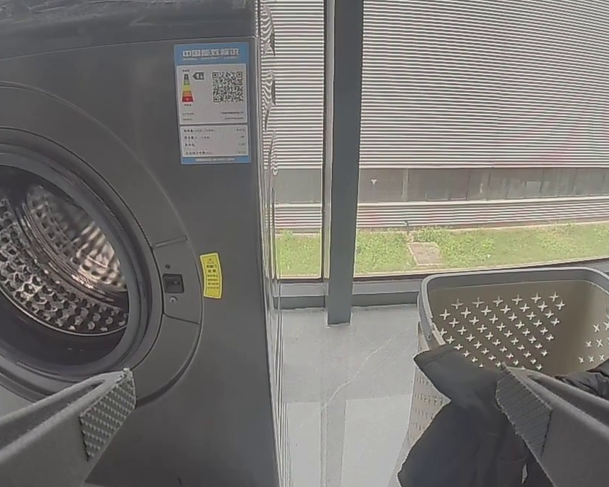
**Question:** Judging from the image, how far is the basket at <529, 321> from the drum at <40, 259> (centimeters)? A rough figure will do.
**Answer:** 90 centimetres

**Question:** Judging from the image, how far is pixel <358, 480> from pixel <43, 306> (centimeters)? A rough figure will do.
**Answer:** 63 centimetres

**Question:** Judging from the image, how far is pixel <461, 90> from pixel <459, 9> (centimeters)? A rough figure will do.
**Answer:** 22 centimetres

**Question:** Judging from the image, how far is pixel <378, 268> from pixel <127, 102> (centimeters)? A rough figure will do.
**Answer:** 97 centimetres

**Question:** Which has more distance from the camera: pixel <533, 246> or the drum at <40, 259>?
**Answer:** pixel <533, 246>

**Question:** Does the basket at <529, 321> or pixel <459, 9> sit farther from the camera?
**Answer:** pixel <459, 9>

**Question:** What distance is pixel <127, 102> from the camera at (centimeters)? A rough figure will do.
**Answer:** 31 centimetres

